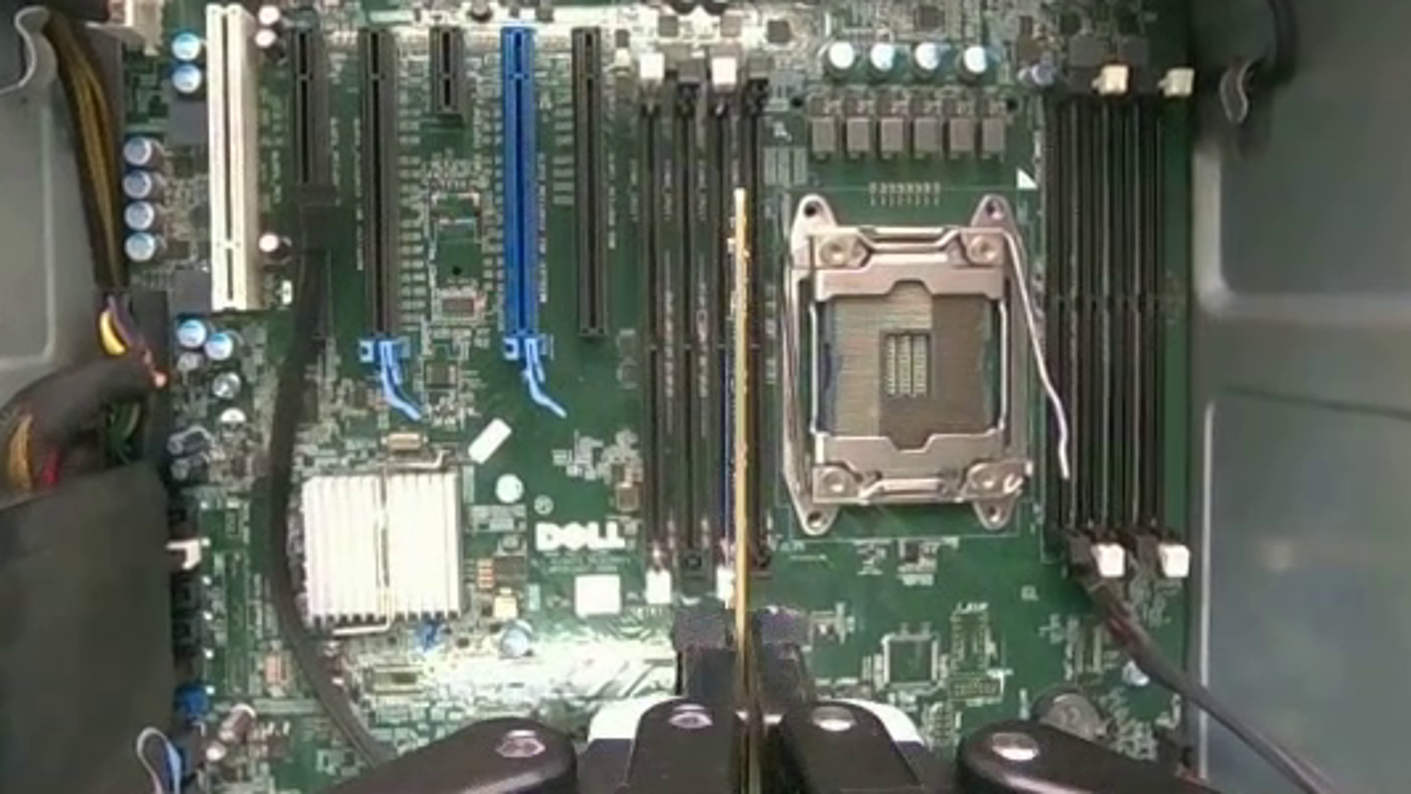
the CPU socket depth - 31.8 cm
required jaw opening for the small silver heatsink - 4.6 cm
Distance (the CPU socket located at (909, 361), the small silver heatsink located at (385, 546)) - 16.6 cm
